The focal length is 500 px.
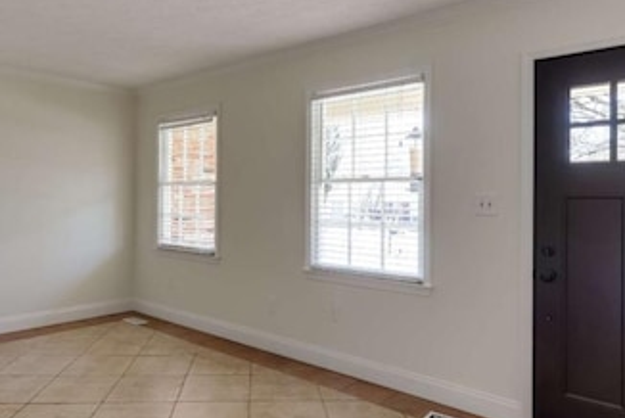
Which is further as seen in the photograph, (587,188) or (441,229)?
(441,229)

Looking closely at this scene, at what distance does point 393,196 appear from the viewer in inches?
138

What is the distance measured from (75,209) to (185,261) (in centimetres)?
129

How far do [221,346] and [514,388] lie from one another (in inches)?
94.3

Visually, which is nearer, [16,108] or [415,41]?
[415,41]

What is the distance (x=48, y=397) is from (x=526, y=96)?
11.4 ft

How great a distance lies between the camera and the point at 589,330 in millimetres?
2749

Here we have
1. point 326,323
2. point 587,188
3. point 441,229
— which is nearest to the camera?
point 587,188

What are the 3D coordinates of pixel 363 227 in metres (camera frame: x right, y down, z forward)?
(0.35, 0.13, 3.65)

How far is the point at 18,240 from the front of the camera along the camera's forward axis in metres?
4.58

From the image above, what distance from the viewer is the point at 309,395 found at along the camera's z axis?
331 centimetres

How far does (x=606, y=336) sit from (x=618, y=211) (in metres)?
0.65

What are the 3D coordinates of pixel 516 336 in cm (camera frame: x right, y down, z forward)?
(115, 73, 296)

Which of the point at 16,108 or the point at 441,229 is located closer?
the point at 441,229

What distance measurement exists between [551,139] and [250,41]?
87.6 inches

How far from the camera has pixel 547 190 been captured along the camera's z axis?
285cm

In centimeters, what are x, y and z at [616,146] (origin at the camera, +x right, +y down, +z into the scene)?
(154, -32, 266)

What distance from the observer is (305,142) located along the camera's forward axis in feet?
12.9

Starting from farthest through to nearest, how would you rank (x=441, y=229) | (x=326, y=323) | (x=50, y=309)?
1. (x=50, y=309)
2. (x=326, y=323)
3. (x=441, y=229)

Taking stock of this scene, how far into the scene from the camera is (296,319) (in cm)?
403

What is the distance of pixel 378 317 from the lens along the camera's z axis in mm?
3544

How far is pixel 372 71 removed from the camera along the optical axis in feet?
11.6

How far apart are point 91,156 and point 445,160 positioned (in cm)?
373
